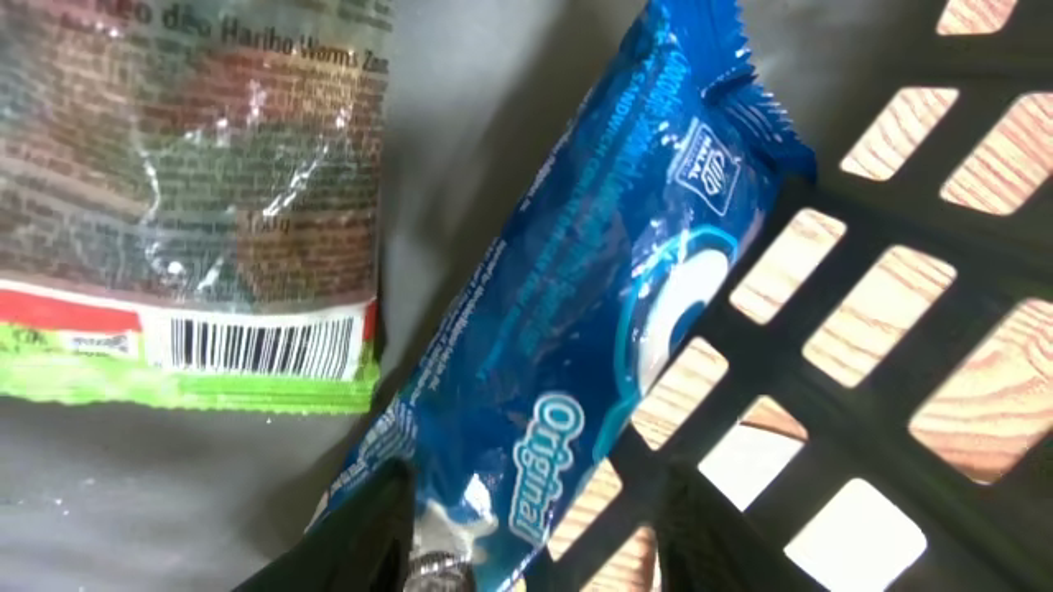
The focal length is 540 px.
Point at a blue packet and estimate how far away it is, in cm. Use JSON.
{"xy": [609, 282], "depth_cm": 8.3}
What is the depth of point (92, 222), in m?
0.079
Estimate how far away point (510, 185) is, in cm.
11.7
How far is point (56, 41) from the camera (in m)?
0.070
